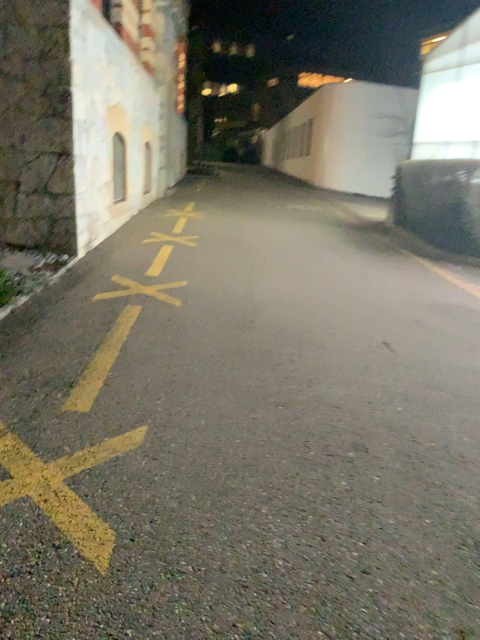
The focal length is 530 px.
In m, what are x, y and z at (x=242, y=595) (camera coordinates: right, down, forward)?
(0.01, 0.94, 1.77)

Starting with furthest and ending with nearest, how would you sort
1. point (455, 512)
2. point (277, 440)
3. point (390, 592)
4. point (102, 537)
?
point (277, 440) → point (455, 512) → point (102, 537) → point (390, 592)

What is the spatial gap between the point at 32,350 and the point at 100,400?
2.96ft

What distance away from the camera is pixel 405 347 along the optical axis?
4312 mm

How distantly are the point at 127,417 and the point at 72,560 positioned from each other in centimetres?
104

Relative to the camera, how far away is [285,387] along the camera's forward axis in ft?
11.1

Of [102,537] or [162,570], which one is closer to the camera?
[162,570]

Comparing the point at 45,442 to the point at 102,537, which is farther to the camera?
the point at 45,442

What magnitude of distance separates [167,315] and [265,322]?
0.84 metres

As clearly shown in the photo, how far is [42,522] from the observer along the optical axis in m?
2.02

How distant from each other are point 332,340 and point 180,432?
1.93 metres

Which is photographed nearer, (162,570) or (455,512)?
(162,570)

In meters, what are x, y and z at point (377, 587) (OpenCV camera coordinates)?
(0.48, 0.96, 1.84)

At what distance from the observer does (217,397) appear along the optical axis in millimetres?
3172

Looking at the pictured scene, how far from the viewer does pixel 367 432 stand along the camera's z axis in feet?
9.55

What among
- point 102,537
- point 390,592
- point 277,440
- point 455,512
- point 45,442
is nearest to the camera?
point 390,592

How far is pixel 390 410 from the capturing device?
3205mm

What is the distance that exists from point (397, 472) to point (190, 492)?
101 cm

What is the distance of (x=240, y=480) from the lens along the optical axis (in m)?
2.39

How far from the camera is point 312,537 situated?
6.74 feet

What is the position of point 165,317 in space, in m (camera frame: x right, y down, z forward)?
(-0.63, 0.04, 4.48)

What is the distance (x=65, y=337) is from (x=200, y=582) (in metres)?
2.49

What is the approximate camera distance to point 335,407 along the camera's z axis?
3178 millimetres
